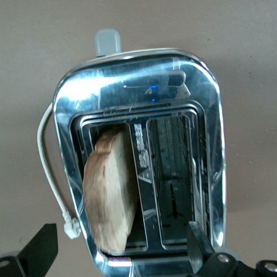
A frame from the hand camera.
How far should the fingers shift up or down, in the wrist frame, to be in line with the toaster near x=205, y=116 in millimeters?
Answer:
Up: 82 millimetres.
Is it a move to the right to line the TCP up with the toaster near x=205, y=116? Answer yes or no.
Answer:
Yes.
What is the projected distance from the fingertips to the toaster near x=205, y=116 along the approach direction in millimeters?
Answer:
33 millimetres.
